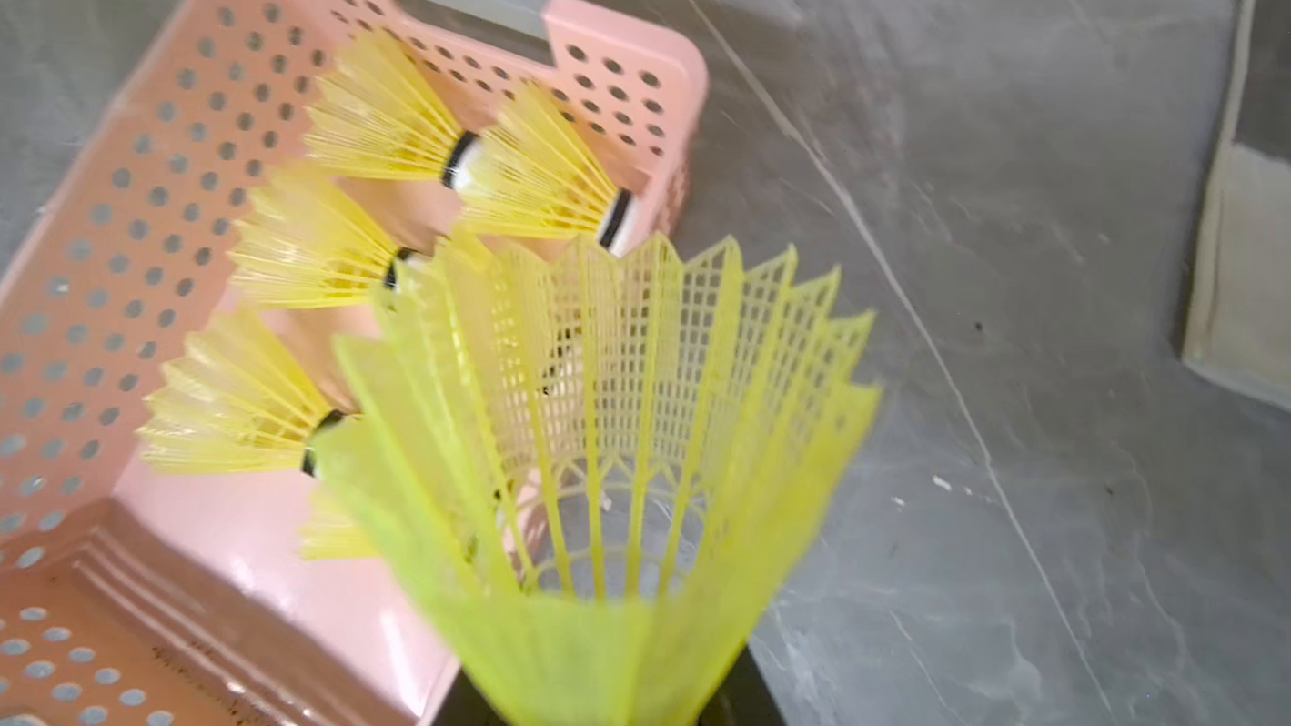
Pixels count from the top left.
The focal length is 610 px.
To fit around the yellow-green shuttlecock near (241, 408), the fingers should spread 70 mm.
